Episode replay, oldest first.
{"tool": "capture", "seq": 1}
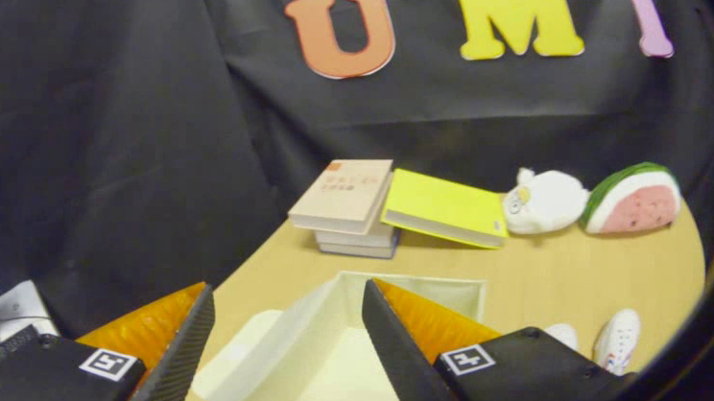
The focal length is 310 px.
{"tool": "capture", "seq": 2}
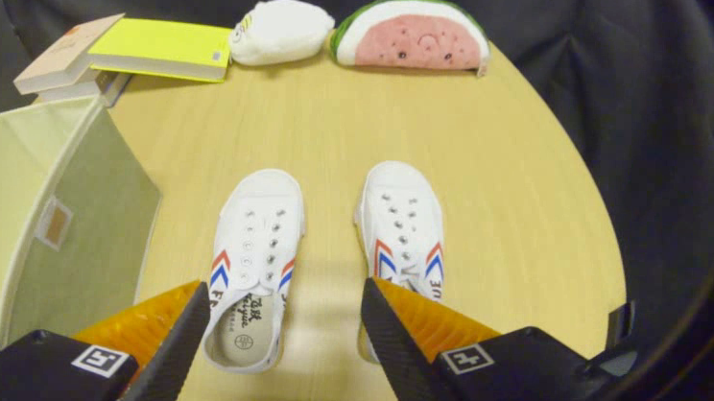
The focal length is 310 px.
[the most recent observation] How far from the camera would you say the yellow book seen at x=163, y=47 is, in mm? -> 398 mm, roughly.
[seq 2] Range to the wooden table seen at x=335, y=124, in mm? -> That's 419 mm.
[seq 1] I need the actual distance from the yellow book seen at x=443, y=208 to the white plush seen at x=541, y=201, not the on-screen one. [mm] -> Just about 221 mm.
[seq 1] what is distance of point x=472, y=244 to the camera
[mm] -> 614 mm, roughly.
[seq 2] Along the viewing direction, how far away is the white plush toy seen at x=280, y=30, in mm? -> The white plush toy seen at x=280, y=30 sits about 424 mm away.
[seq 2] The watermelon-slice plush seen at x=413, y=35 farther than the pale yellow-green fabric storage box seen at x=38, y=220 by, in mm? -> Roughly 312 mm.
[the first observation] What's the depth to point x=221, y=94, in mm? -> Point x=221, y=94 sits about 872 mm away.
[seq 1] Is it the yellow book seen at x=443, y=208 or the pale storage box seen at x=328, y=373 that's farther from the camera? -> The yellow book is deeper.
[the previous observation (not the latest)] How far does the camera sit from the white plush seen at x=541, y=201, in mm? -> Depth: 564 mm.
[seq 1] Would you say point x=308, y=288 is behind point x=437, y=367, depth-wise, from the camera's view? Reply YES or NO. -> YES.
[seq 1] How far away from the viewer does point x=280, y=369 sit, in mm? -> It's 296 mm away.
